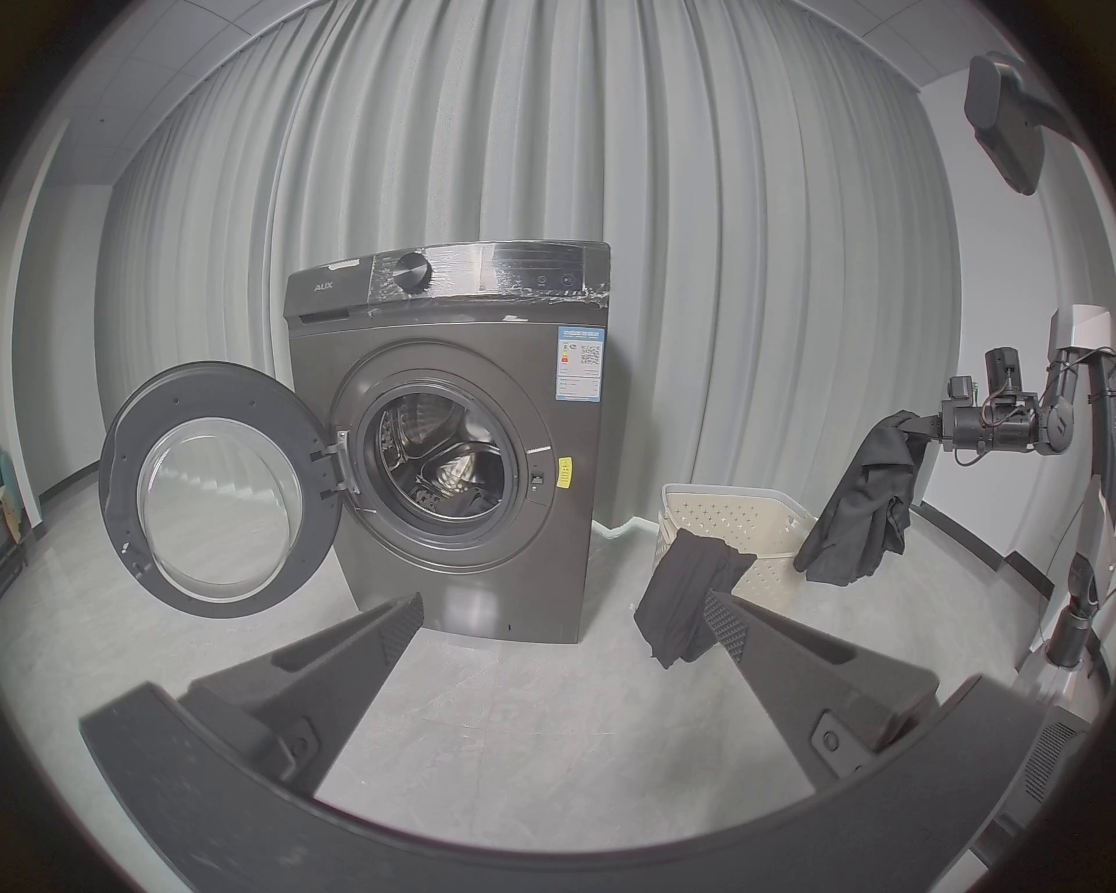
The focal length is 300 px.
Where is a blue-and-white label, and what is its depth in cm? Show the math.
Position in the image: (579, 345)
Opposite edges: (577, 401), (582, 327)
Size in the image = √((582 - 577)² + (401 - 327)²) = 74 px
Actual size ≈ 11.0 cm
Depth = focal length · actual size / size in the image = 300 · 11.0 / 74 = 44.6 cm
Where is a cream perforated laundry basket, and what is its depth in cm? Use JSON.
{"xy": [769, 525], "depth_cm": 73.6}
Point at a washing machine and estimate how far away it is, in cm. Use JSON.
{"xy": [436, 432], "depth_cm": 82.0}
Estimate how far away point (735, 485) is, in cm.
112.3
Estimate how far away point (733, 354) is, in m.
0.94
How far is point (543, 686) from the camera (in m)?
0.56
